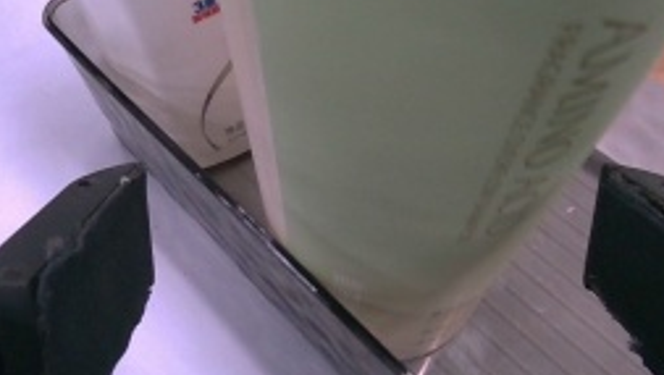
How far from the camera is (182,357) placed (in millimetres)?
213

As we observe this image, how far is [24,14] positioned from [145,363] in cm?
20.4

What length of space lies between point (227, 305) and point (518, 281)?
11.4 cm

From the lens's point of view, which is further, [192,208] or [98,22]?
[192,208]

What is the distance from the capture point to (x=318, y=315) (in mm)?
163

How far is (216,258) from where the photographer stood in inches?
9.10

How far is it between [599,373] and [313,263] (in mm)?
132

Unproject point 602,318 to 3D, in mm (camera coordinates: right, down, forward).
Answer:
(102, 49, 219)

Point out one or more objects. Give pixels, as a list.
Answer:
- green bottle (447, 69)

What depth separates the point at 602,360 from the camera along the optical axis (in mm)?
212

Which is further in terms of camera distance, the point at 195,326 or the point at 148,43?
the point at 195,326

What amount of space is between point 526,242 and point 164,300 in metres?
0.146

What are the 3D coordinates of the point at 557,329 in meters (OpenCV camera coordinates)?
(0.084, 0.053, 0.217)

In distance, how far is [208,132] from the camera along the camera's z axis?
0.222 m

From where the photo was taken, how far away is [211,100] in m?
0.208

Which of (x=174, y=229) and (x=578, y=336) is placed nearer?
(x=578, y=336)

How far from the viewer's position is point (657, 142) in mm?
229

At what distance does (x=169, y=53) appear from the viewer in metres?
0.182
